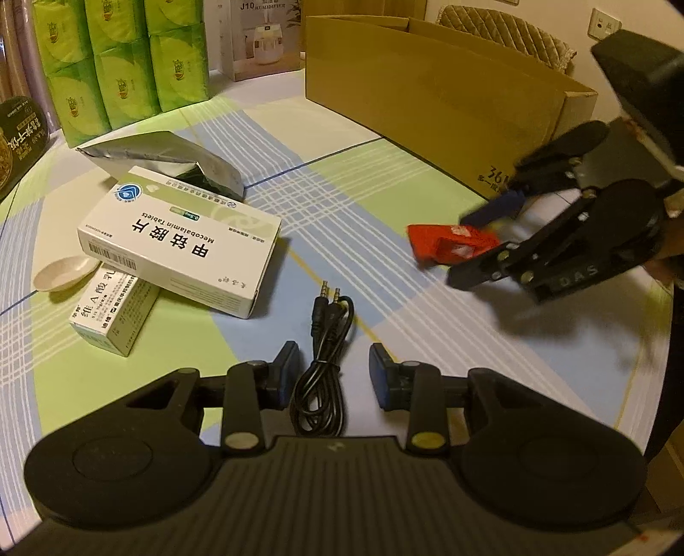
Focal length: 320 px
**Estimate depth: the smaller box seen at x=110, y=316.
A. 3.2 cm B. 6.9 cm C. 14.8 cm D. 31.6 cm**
C

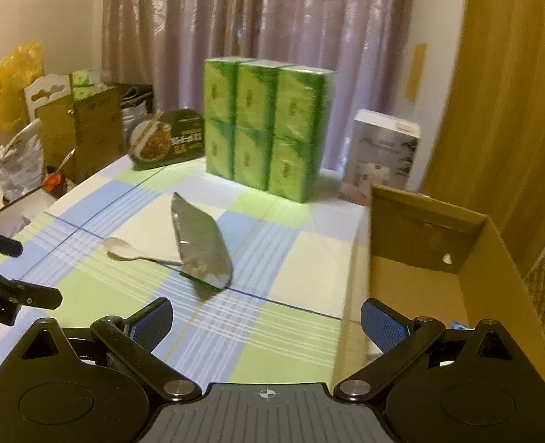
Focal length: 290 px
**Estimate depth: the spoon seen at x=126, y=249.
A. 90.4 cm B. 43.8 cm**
B

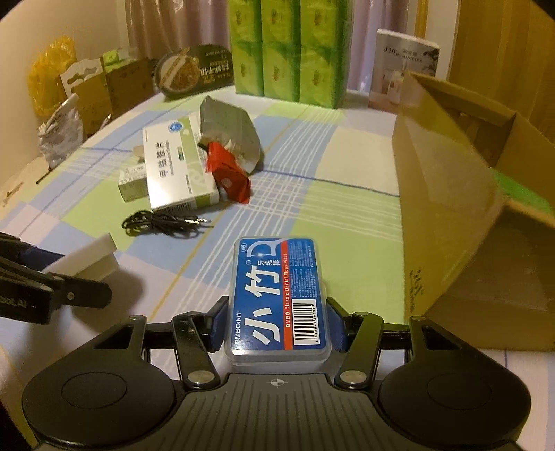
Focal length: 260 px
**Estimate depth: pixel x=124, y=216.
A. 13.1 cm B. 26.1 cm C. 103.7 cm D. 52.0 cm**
B

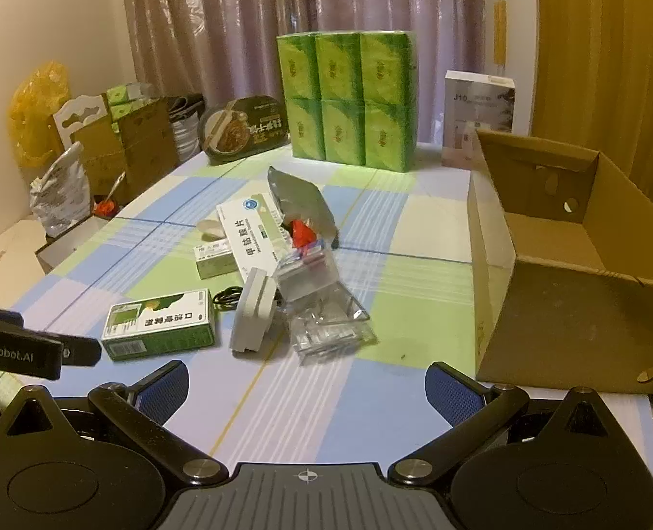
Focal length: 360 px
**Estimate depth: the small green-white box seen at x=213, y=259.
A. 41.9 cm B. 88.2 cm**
A

